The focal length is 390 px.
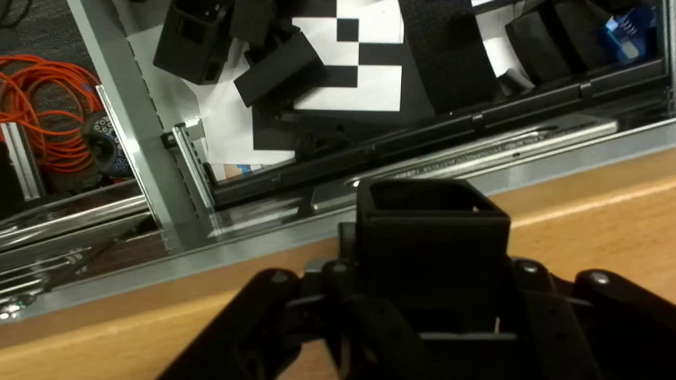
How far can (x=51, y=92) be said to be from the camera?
1.093m

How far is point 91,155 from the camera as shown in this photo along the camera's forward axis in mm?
1126

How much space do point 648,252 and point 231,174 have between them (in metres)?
0.342

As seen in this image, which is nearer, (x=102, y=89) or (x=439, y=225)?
(x=439, y=225)

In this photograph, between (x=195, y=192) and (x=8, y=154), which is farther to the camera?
(x=8, y=154)

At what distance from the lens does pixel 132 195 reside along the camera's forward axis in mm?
450

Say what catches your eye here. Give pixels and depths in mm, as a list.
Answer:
- black-and-white patterned sheet (377, 88): 386 mm

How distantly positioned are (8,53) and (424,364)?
1.417 metres

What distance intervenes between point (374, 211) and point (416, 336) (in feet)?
0.147

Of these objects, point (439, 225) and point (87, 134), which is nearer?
point (439, 225)

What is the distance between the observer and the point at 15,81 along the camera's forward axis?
1069mm

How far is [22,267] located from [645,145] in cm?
47.7

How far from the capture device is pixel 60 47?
3.527 ft

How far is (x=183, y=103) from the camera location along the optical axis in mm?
397

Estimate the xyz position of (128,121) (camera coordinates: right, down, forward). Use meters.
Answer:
(-0.185, -0.060, 0.350)

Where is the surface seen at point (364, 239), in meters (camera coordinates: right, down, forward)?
(0.008, 0.015, 0.122)

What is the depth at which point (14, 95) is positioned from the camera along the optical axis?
1.076 m

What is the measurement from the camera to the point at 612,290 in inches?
4.39
